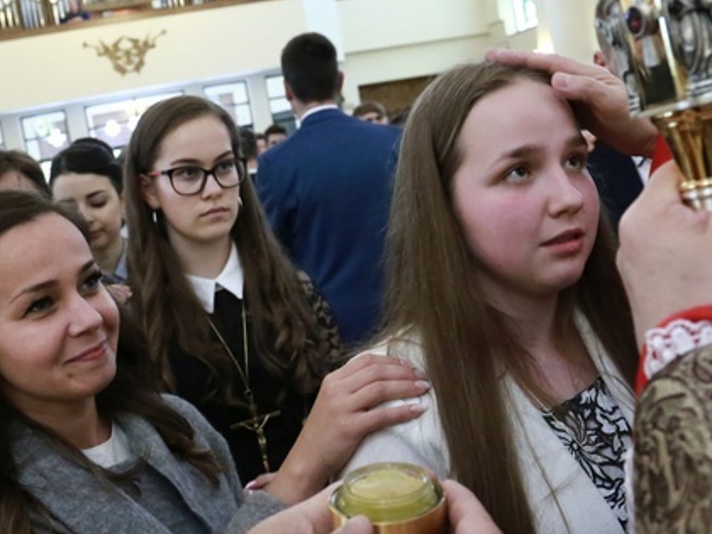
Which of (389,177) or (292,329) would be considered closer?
(292,329)

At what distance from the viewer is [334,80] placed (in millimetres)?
4183

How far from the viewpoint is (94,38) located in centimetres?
1474

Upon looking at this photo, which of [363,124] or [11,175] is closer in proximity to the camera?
[11,175]

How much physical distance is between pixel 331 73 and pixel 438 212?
2.47 m

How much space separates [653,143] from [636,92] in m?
0.82

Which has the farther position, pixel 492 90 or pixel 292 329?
pixel 292 329

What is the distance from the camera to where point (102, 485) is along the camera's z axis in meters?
1.78

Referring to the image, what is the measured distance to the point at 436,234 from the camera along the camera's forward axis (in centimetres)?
183

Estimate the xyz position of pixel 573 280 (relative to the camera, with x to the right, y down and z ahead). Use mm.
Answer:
(395, 25, 1792)

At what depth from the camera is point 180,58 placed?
1499 cm

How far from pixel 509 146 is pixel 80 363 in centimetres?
92

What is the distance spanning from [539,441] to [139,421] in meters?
0.85

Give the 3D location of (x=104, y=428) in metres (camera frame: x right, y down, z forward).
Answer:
(-0.54, 0.35, 2.01)

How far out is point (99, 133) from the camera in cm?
1519

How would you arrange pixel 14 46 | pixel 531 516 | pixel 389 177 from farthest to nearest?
pixel 14 46, pixel 389 177, pixel 531 516

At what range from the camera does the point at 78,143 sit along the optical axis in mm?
4189

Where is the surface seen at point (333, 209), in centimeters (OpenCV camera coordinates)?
(-9, -21, 357)

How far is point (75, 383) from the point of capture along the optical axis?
6.06 ft

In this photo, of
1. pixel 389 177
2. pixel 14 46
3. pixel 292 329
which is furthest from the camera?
pixel 14 46

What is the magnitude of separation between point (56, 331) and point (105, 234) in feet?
6.75

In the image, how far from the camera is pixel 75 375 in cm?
185

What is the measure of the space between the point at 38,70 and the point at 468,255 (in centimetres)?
1400
